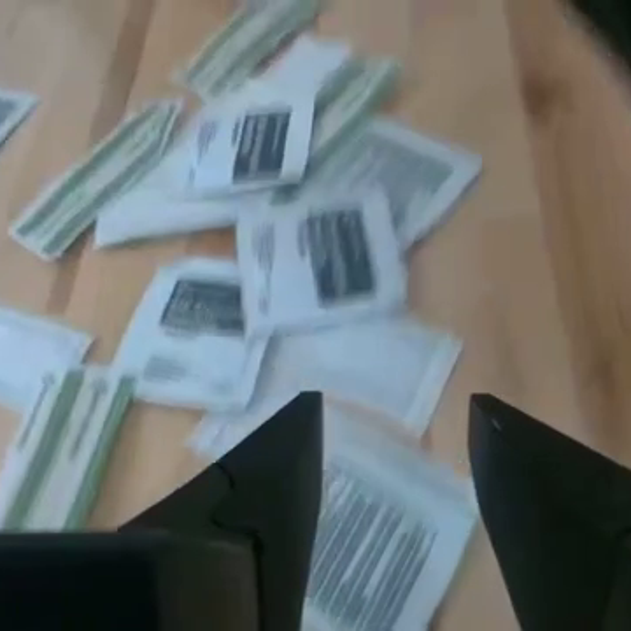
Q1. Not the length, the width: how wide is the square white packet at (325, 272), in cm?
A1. 5.5 cm

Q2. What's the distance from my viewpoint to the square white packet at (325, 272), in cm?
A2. 19.7 cm

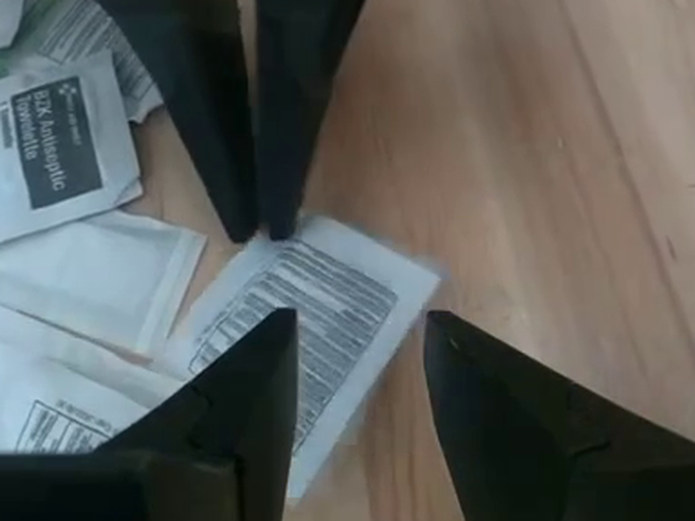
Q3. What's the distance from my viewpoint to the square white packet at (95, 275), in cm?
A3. 15.1 cm

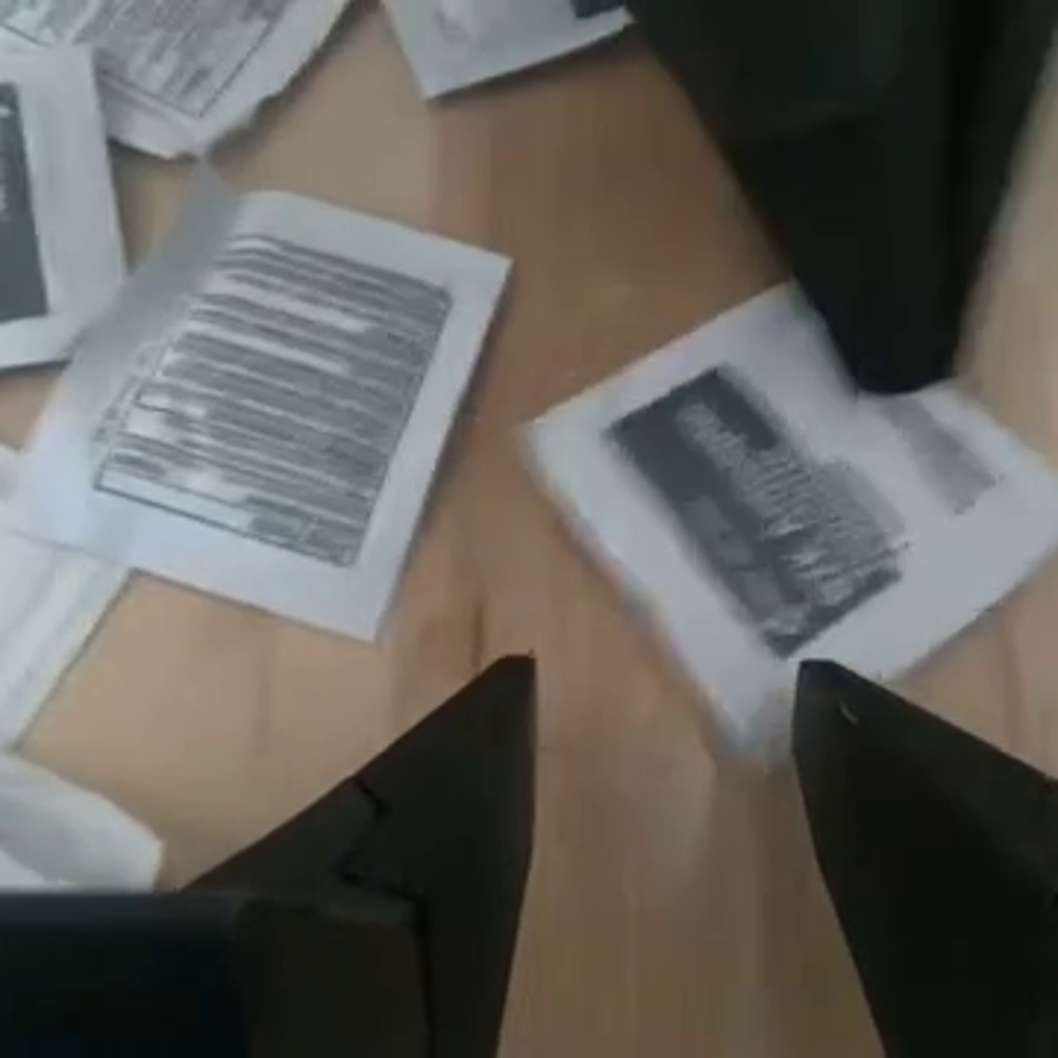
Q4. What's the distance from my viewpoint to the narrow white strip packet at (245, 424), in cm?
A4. 12.1 cm

